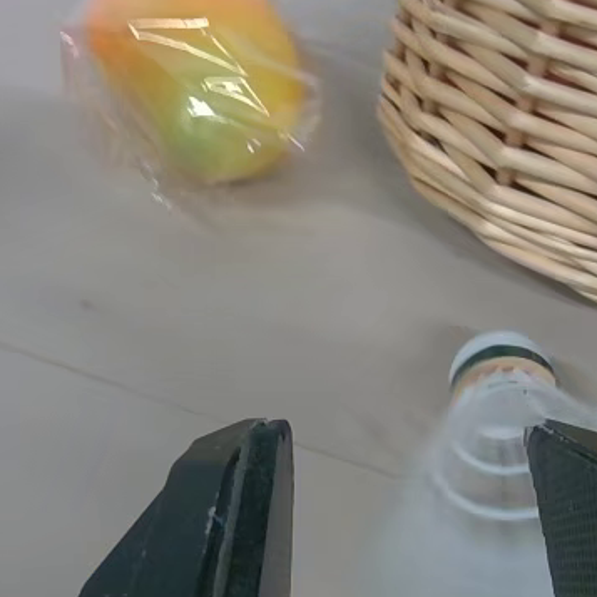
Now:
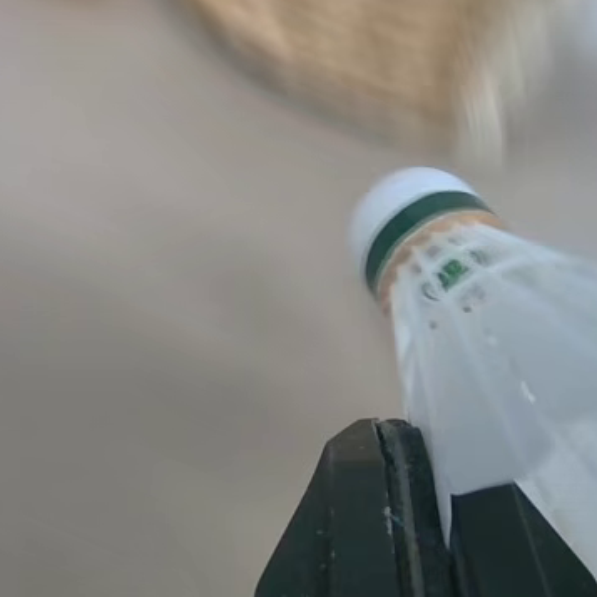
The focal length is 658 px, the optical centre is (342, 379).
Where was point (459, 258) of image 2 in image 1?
moved
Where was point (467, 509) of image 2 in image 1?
on the gripper
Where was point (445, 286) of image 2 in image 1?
moved
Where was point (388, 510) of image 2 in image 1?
on the gripper
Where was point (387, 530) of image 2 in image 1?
on the gripper
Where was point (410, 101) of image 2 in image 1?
out of view
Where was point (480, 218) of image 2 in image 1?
moved
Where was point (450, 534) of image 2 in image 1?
on the gripper
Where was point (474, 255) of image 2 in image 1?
moved
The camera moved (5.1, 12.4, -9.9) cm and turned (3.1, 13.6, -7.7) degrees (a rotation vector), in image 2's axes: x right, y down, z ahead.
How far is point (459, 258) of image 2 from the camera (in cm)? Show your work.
Match in image 1: it moved, so can't triangulate
Depth by eye: about 10.5 cm
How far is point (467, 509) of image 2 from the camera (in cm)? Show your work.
Match in image 1: it moves with the camera, so can't triangulate
Depth by eye: about 6.8 cm
